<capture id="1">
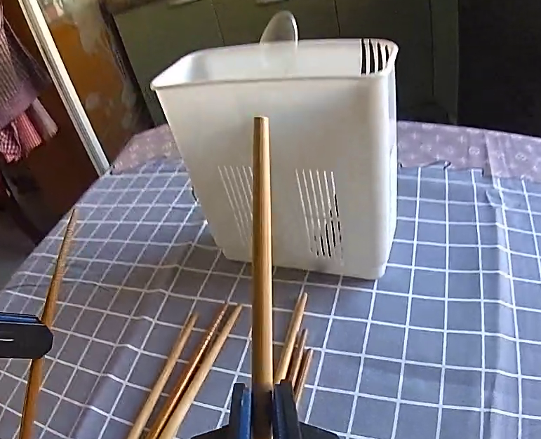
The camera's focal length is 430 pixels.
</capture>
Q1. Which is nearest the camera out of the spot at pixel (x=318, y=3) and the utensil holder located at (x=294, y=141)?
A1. utensil holder located at (x=294, y=141)

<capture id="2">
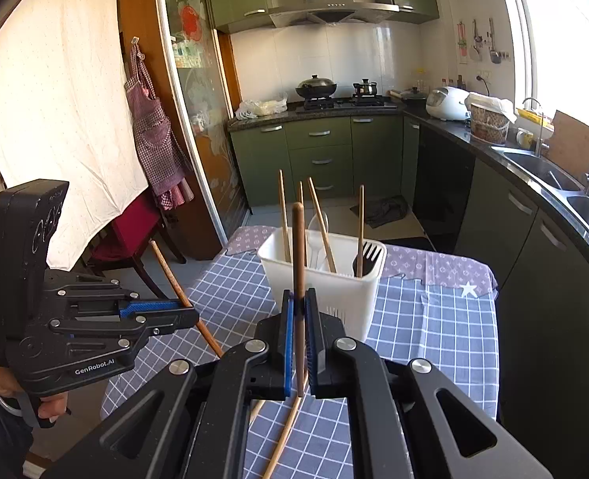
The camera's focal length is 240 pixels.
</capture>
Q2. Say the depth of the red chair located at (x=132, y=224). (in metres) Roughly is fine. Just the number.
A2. 1.15

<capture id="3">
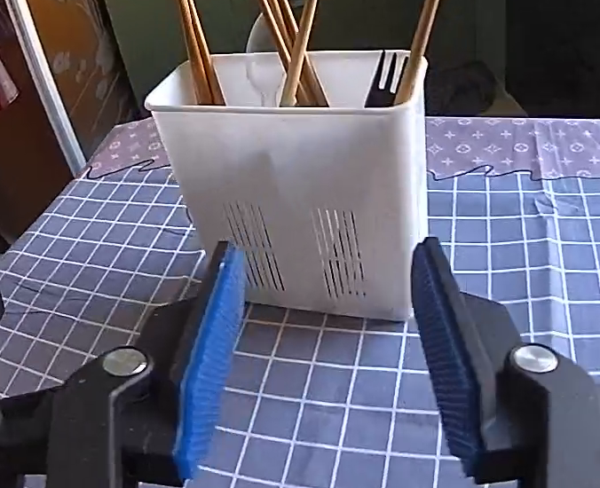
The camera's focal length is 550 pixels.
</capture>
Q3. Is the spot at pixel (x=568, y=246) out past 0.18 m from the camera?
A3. Yes.

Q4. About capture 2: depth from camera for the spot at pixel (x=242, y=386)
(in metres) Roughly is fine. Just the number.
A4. 0.06

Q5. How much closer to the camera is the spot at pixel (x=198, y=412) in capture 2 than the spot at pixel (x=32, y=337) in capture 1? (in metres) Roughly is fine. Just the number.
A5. 0.12

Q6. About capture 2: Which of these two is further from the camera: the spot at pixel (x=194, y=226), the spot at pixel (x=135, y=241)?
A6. spot at pixel (x=194, y=226)

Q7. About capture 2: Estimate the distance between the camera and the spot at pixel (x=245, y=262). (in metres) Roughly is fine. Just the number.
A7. 0.52

